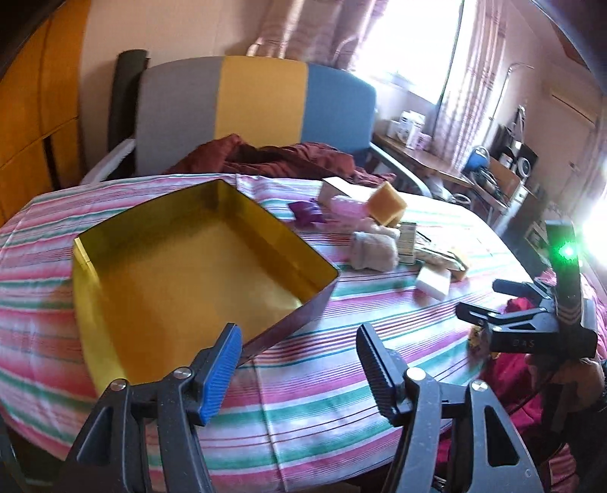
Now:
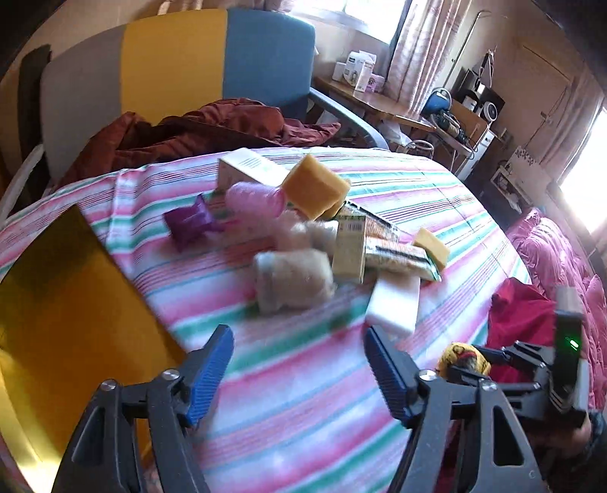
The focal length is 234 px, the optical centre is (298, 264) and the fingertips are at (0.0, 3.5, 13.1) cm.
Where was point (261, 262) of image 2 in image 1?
[359, 235]
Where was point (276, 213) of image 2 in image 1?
[362, 216]
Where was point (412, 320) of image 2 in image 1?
[445, 289]
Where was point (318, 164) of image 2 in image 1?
[391, 188]
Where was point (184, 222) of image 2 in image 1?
[305, 210]
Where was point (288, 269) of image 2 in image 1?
[374, 241]
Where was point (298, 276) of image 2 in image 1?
[380, 246]
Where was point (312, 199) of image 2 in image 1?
[385, 211]
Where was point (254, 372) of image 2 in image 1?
[348, 298]
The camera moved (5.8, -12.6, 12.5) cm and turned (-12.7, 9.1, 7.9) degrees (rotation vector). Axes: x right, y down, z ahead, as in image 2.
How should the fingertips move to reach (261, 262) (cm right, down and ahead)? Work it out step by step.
In image 1: (359, 235)
Lens distortion: small
Without the rotation = (359, 235) rotated by (12.7, -9.1, -7.9) degrees = (315, 176)
Disparity in y = 176 - 262 = -86 px
Pixels from centre = 176 - 264 = -88 px
Depth = (focal length × move down - pixels from centre × move ahead) / disparity = (234 × (-12.6) - (-88) × 12.5) / (-86) = (-2948.4 - (-1100)) / (-86) = -1848.4 / (-86) = 21.5 cm
Right of the camera = (x - centre x) × depth / focal length = (261 - 298) × 21.5 / 234 = -3.4 cm
Down from the camera = (y - centre y) × depth / focal length = (262 - 264) × 21.5 / 234 = -0.2 cm
Offset = (right, down, depth) - fingertips = (-3.4, -0.2, 21.5) - (0.0, 3.5, 13.1) = (-3.4, -3.7, 8.4) cm
Would the fingertips close on that exact spot? no
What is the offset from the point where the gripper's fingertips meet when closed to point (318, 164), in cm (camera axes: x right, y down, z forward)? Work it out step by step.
In image 1: (391, 188)
Lens distortion: too large to triangulate
Depth by eye ≈ 21.2 cm
Right of the camera ≈ 1.9 cm
Down from the camera ≈ -9.8 cm
Offset = (right, down, depth) - fingertips = (1.9, -9.8, 21.2) - (0.0, 3.5, 13.1) = (1.9, -13.3, 8.1) cm
Would the fingertips close on that exact spot? no
